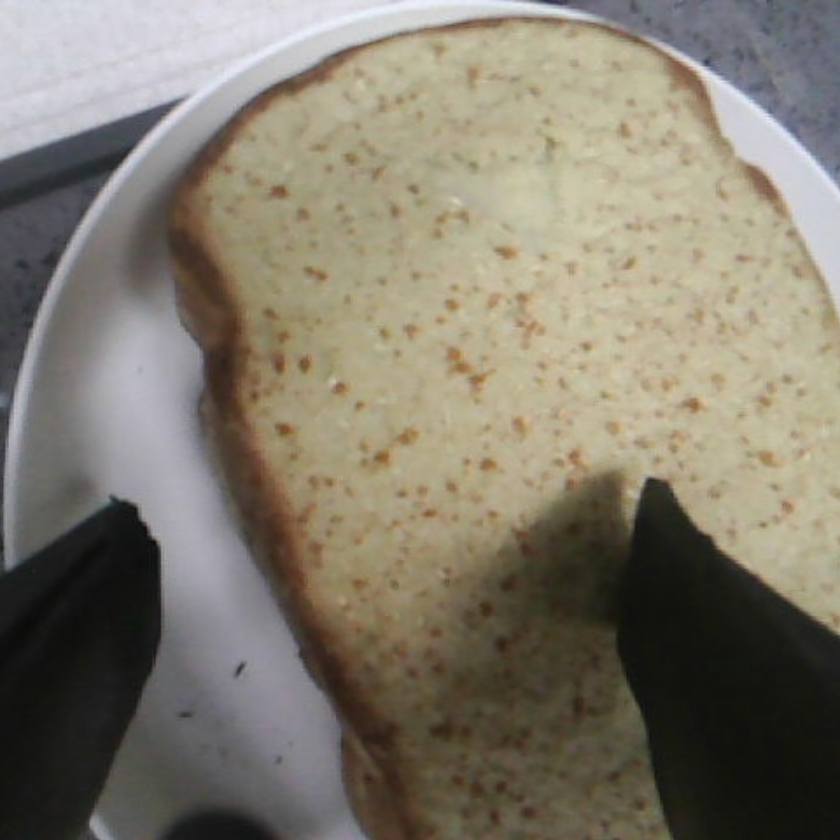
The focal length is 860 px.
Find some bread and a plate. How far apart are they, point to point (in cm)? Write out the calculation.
Bread: pixel (492, 284), depth ~ 12.7 cm
Plate: pixel (235, 734), depth ~ 14.3 cm
Gap across the image ~ 8.4 cm
Depth gap = 14.3 - 12.7 = 1.6 cm
Distance = sqrt(gap across the image**2 + depth gap**2) = sqrt(8.4**2 + 1.6**2) = 8.6 cm
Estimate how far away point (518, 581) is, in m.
0.123
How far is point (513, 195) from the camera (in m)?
0.129
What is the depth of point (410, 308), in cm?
12.5
